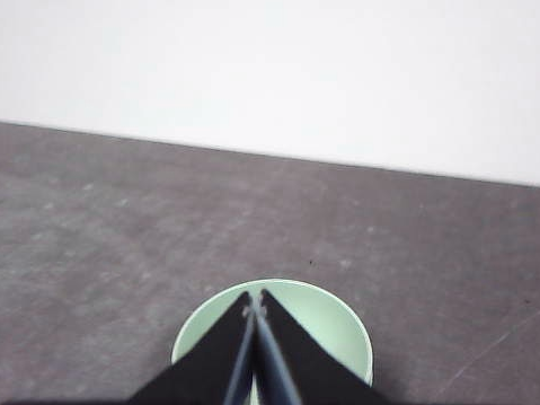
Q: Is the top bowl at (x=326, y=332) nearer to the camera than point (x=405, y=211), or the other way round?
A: The top bowl at (x=326, y=332) is nearer the lens.
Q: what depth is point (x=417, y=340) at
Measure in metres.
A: The depth is 0.476 m.
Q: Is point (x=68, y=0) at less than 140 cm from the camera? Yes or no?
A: yes
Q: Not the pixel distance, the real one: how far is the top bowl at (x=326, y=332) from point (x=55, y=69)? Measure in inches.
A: Straight line: 29.4 in.
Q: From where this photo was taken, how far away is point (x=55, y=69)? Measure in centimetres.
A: 90.2 cm from the camera.
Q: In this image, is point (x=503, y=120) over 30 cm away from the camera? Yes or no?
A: yes
